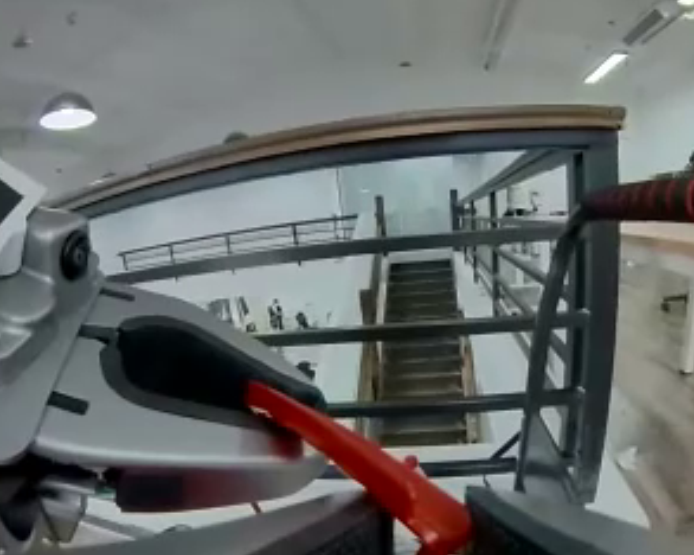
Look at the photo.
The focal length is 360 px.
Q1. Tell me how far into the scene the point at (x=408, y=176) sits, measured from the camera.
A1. approx. 706 cm

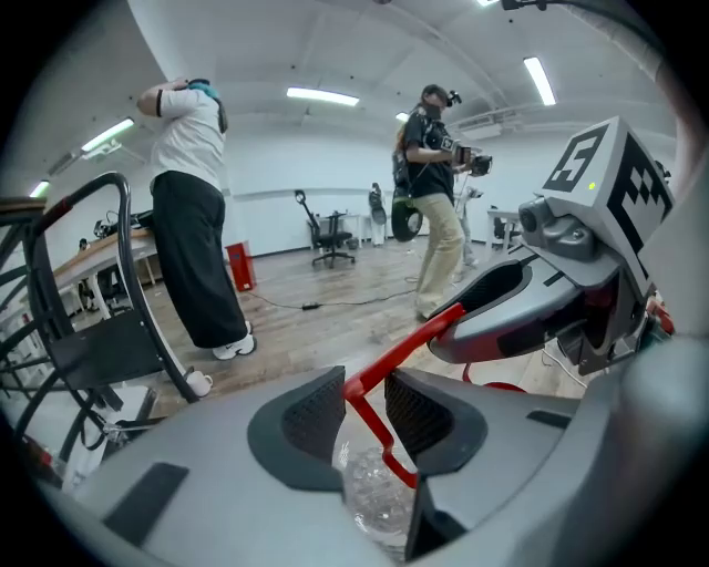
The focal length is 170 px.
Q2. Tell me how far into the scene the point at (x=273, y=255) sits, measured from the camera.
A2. approx. 384 cm

